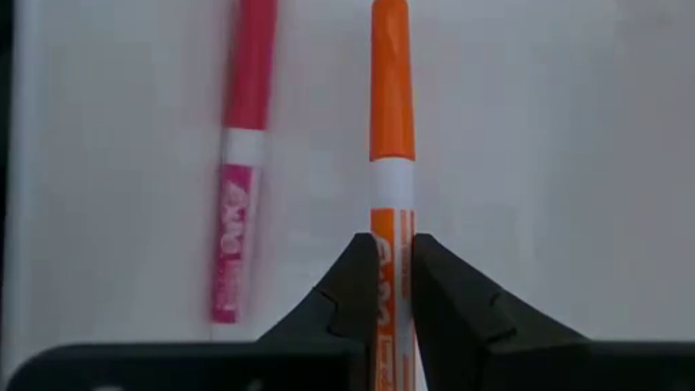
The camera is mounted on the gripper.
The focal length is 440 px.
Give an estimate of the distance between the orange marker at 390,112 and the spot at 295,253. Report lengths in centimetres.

6.2 centimetres

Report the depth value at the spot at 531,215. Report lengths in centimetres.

14.4 centimetres

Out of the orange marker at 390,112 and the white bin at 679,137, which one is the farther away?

the white bin

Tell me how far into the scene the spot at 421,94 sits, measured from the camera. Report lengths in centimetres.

14.3 centimetres

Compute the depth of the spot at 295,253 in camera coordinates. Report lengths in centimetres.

14.8 centimetres

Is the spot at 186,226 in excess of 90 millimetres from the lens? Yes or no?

yes

